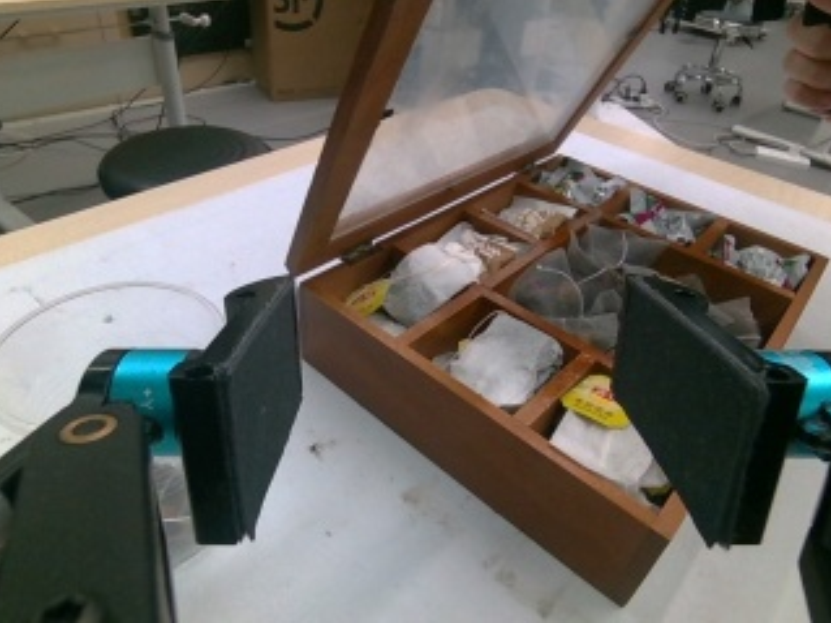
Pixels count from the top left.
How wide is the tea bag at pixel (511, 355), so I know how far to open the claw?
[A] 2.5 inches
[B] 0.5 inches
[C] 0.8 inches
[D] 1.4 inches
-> [D] 1.4 inches
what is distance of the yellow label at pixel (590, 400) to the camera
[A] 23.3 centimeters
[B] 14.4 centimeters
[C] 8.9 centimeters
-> [A] 23.3 centimeters
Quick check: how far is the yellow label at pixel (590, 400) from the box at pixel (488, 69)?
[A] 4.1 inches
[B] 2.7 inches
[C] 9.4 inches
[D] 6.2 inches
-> [D] 6.2 inches
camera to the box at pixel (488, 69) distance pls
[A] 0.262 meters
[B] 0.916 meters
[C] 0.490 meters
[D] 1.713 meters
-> [A] 0.262 meters
